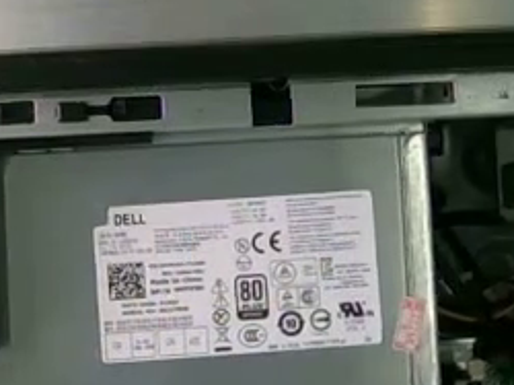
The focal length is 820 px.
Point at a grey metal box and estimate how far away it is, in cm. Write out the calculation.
Pixel: (48, 381)
Edges: (6, 291), (429, 266)
Size in the image = sqrt((429 - 6)**2 + (291 - 266)**2) = 424 px
True size ~ 11.6 cm
Depth = focal length * true size / size in the image = 820 * 11.6 / 424 = 22.4 cm
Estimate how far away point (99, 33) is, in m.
0.384
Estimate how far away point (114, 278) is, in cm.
22.2
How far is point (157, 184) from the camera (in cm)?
22.3
